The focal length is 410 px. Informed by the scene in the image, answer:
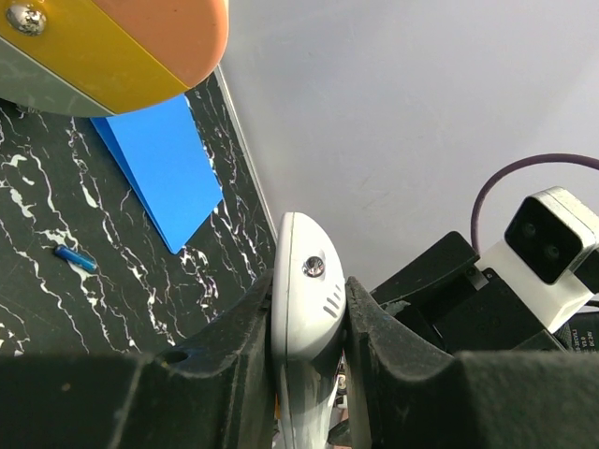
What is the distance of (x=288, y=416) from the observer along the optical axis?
0.368 ft

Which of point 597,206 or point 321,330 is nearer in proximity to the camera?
point 321,330

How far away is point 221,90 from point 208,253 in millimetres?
294

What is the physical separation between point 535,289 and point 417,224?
555 millimetres

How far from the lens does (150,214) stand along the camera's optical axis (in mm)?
515

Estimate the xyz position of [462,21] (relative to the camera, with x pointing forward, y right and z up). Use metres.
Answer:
(0.612, 0.253, 0.315)

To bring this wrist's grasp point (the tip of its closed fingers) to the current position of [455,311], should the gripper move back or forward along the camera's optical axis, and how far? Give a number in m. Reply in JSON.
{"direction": "forward", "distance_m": 0.085}

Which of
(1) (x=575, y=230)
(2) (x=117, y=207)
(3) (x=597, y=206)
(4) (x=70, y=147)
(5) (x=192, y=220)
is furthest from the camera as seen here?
(3) (x=597, y=206)

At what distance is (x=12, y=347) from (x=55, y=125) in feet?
0.707

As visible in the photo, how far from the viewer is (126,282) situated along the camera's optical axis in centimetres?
46.9

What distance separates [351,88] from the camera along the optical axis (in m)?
0.710

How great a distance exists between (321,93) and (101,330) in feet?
1.720

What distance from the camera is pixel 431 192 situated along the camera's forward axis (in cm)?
73.5

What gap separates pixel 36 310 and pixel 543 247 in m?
0.411

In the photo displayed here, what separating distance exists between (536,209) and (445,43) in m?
0.509

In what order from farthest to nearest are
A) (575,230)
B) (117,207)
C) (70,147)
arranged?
(117,207), (70,147), (575,230)

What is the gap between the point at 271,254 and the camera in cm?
79.4

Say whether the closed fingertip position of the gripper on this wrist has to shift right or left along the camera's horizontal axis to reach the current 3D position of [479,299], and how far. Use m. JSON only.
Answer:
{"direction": "right", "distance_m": 0.101}

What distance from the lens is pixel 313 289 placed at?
0.103 m

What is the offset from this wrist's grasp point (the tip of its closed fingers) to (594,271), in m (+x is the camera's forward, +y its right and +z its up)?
(0.055, 0.151, -0.006)

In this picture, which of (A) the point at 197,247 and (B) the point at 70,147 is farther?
(A) the point at 197,247

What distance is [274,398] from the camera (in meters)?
0.117

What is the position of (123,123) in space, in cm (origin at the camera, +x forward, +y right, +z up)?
(47.4, -20.3, 11.6)

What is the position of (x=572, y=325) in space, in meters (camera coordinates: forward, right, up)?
(0.259, 0.182, -0.067)

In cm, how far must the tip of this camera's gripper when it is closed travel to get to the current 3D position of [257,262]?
60.2

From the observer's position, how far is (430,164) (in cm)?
71.4
